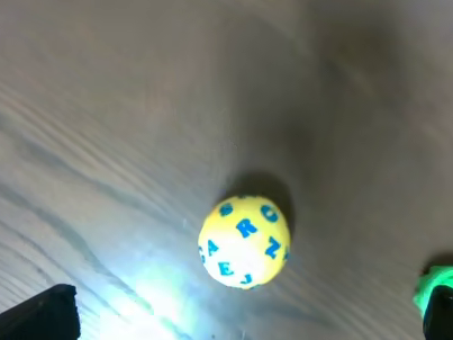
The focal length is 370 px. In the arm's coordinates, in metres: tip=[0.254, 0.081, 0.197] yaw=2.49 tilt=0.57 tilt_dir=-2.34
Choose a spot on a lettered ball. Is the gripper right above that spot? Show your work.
Lettered ball: at (245, 238)
Spot straight below the gripper: (227, 252)
Error right in the picture ≈ 0.011 m
Error up in the picture ≈ 0.008 m
Picture right, in the arm's axes = (cos(yaw), sin(yaw)) = (cos(2.49), sin(2.49)) = (-0.795, 0.606)
Picture up, in the arm's axes = (-sin(yaw), cos(yaw)) = (-0.606, -0.795)
Move = error right · picture right + error up · picture up = 0.011 · (-0.795, 0.606) + 0.008 · (-0.606, -0.795) = (-0.014, 0.000) m
Goal = tip + move = (0.254, 0.081) + (-0.014, 0.000) = (0.240, 0.081) m
Distance to move = √((-0.014)² + 0.000²) = 0.014 m
Lined up (within 0.02 m)? 0.014 < 0.02, so yes
